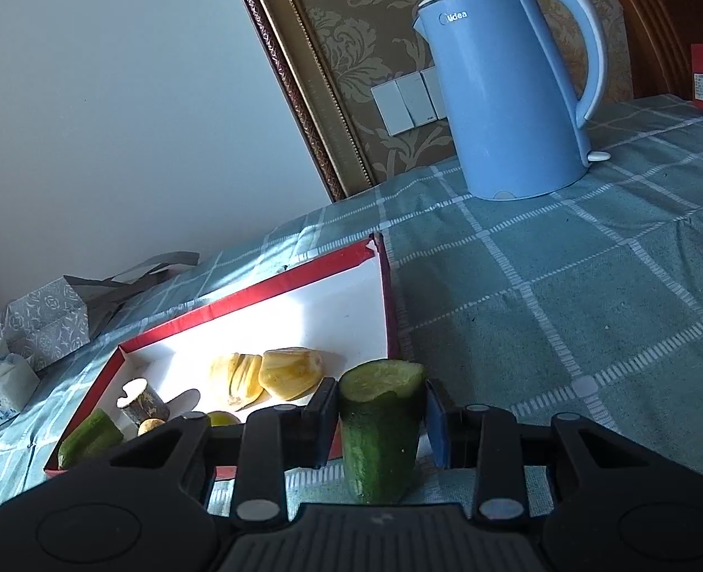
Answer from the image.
Operator: From the camera, how far is the point at (470,57) in inches? No need to be exact. Answer in JSON.
Robot: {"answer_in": 14}
Operator: what depth is the point at (688,429) at
Answer in inches. No need to be exact. Answer in JSON.
Robot: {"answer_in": 5}
Operator: Let me know the depth of the point at (189,404). Answer in inches. No need to be exact. Answer in JSON.
Robot: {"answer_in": 12}
Operator: At what distance from the camera does the point at (195,356) appear in inches? No need to be exact. Answer in JSON.
Robot: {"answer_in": 15}
